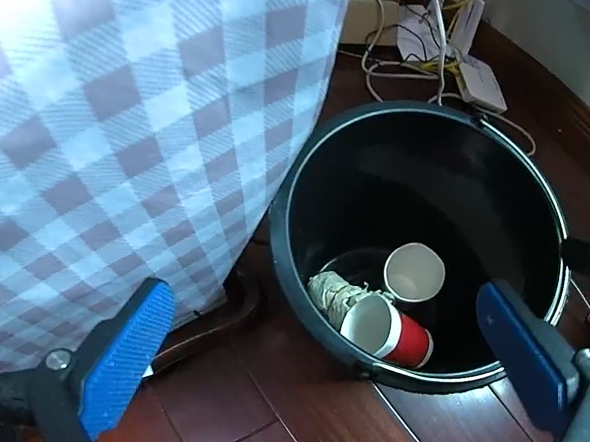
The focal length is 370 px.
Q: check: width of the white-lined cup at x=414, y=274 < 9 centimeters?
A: Yep
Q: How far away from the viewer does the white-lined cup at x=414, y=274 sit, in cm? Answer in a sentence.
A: Seen from the camera, the white-lined cup at x=414, y=274 lies at a depth of 38 centimeters.
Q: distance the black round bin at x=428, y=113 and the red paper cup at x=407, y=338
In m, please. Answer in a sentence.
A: distance from the black round bin at x=428, y=113 to the red paper cup at x=407, y=338 is roughly 0.21 meters
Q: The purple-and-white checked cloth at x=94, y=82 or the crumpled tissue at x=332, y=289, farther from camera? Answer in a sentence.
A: When the purple-and-white checked cloth at x=94, y=82 and the crumpled tissue at x=332, y=289 are compared by camera distance, the farther is the crumpled tissue.
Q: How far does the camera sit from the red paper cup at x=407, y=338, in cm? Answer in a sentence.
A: In camera coordinates, the red paper cup at x=407, y=338 has a depth of 32 centimeters.
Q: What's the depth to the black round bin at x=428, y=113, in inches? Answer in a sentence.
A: The range from the camera to the black round bin at x=428, y=113 is 12 inches.
